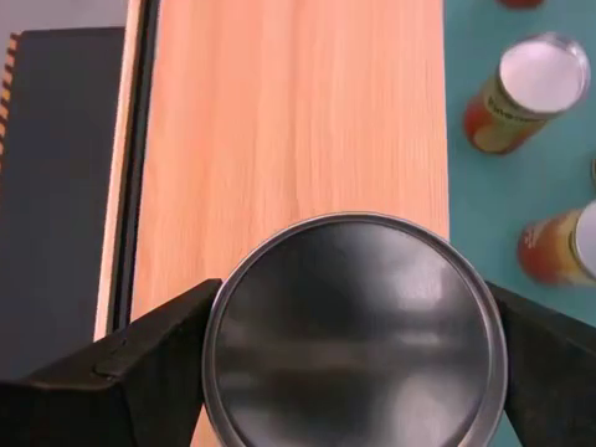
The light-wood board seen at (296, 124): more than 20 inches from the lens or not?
Nope.
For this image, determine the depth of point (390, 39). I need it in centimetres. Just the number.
26.3
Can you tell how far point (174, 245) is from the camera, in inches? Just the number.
10.0
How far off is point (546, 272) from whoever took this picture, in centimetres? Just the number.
33.0
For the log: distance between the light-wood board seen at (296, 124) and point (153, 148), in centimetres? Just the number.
9.4
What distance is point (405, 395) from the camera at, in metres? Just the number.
0.088
